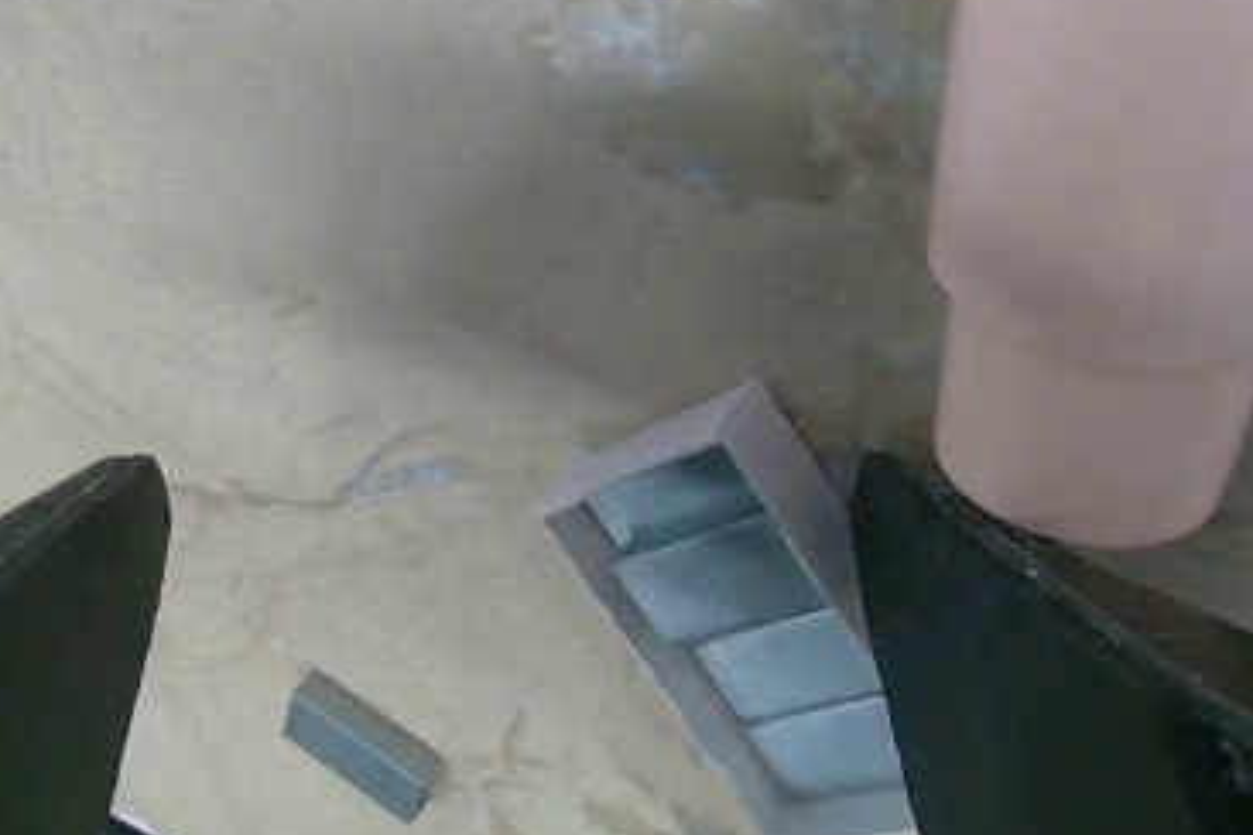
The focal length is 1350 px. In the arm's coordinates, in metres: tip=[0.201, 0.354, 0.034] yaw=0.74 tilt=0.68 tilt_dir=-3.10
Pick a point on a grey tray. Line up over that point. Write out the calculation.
Grey tray: at (700, 525)
Where the gripper would land: (601, 402)
Offset right in the image: about 0.017 m
Offset up in the image: about -0.006 m
Image right, in the arm's axes = (cos(yaw), sin(yaw)) = (cos(0.74), sin(0.74)) = (0.738, 0.674)
Image up, in the arm's axes = (-sin(yaw), cos(yaw)) = (-0.674, 0.738)
Move = offset right * image right + offset up * image up = 0.017 * (0.738, 0.674) + (-0.006) * (-0.674, 0.738) = (0.017, 0.007) m
New position = tip + move = (0.201, 0.354) + (0.017, 0.007) = (0.218, 0.361) m
Length of the move = sqrt(0.017^2 + 0.007^2) = 0.018 m
Lined up before moving (within 0.02 m)? 0.018 < 0.02, so yes
